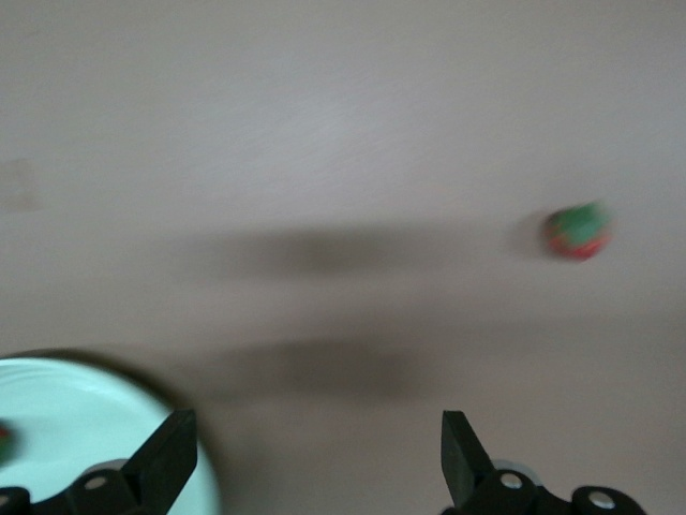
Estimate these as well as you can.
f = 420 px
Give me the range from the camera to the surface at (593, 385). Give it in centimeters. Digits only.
27

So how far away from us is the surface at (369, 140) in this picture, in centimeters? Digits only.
24

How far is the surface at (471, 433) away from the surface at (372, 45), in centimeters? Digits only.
20

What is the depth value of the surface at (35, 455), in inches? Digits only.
10

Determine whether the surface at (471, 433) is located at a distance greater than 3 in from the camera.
yep

